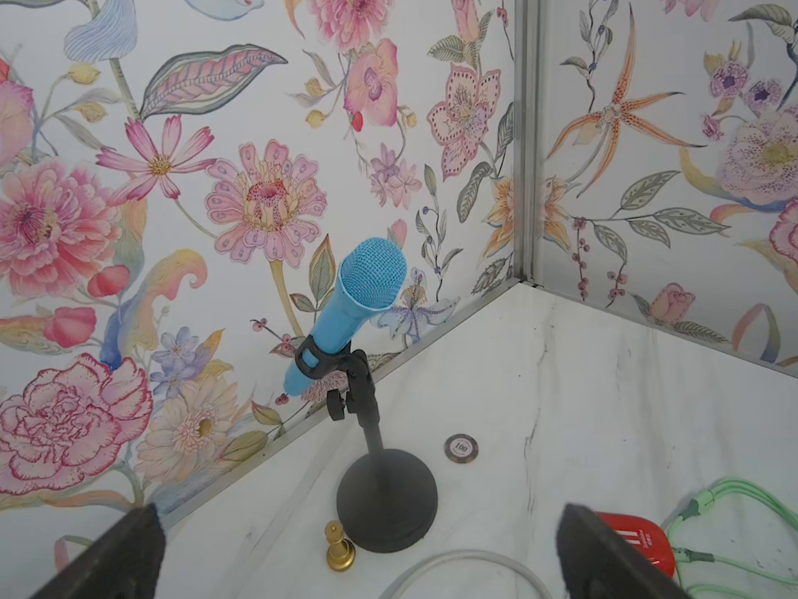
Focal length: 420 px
Operator: what's the in-plane offset to the small brass knob located at column 340, row 556 from the tool tip's line
Answer in a sentence.
Robot: Shift 2.1 centimeters left and 31.0 centimeters down.
Operator: Is the gripper going to be short of the small brass knob located at column 340, row 556 even after moving 13 centimeters in the direction it points?
Robot: yes
Operator: Give the horizontal offset in the image from the fingertips to the microphone stand located at column 389, row 487. Reply in plain English.
Robot: For the microphone stand located at column 389, row 487: 3.0 centimeters right.
Operator: How far forward of the tool tip is the microphone stand located at column 389, row 487, along the tool axis? Tell me briefly.
Robot: Something like 25.4 centimeters.
